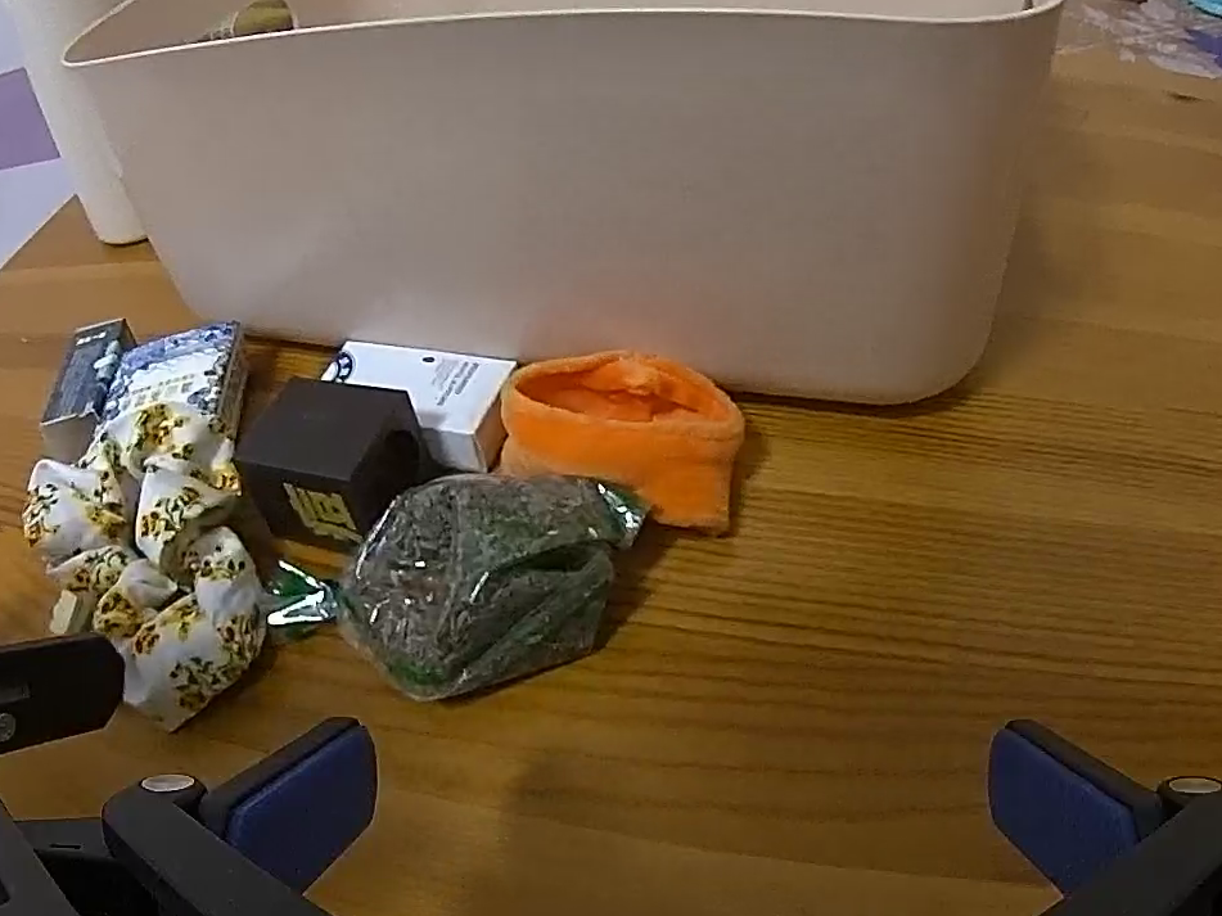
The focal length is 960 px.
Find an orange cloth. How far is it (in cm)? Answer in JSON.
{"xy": [625, 420], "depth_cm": 22.7}
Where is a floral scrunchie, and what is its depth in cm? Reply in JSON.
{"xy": [148, 555], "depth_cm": 20.7}
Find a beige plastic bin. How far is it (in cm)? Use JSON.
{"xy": [572, 156], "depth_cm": 20.4}
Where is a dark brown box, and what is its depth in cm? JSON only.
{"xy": [329, 465], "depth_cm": 21.7}
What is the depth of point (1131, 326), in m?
0.282
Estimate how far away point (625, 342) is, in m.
0.249
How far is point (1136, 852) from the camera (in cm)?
7.6
